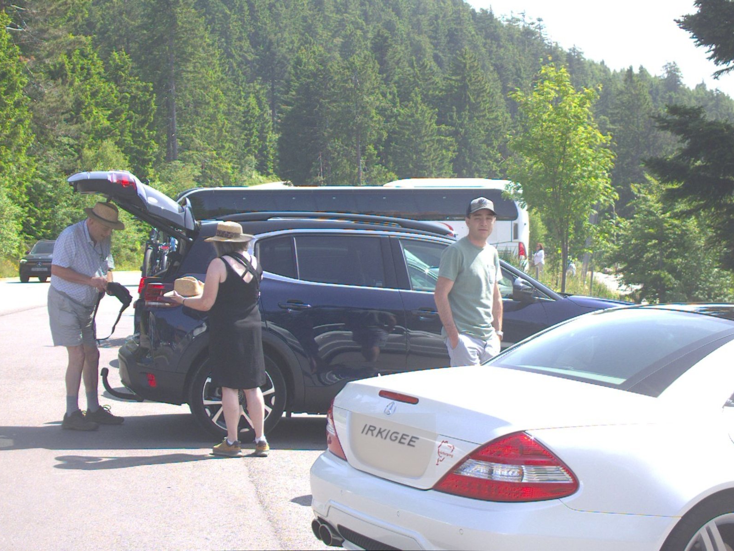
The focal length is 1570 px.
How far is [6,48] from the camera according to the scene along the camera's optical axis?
261ft

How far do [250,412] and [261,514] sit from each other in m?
2.15

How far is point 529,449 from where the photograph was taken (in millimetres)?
5414

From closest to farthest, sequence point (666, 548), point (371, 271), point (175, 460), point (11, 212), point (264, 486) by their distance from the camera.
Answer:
point (666, 548) → point (264, 486) → point (175, 460) → point (371, 271) → point (11, 212)

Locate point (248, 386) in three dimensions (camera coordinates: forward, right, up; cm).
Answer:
(1055, -80, -74)

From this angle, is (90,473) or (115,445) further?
(115,445)

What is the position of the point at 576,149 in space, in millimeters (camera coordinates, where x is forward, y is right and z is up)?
(27181, 3618, 2149)

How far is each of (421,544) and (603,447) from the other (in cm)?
75

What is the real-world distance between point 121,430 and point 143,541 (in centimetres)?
424

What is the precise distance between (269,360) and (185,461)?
2.86 ft

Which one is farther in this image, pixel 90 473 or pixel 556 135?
pixel 556 135

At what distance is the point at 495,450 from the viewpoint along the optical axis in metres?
5.43

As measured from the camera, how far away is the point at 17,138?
79.5 meters

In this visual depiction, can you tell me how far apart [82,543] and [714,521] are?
11.4 ft

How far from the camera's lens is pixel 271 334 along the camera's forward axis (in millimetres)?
10619

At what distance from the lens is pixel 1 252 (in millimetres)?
74769

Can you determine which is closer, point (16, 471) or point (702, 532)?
point (702, 532)

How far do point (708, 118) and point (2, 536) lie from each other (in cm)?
1484

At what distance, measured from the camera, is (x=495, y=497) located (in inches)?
213

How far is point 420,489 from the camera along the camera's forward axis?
578cm

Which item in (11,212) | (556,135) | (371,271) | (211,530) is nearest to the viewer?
(211,530)

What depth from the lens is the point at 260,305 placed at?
34.7 feet

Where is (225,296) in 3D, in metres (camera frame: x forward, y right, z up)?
(10.48, -0.94, -0.14)
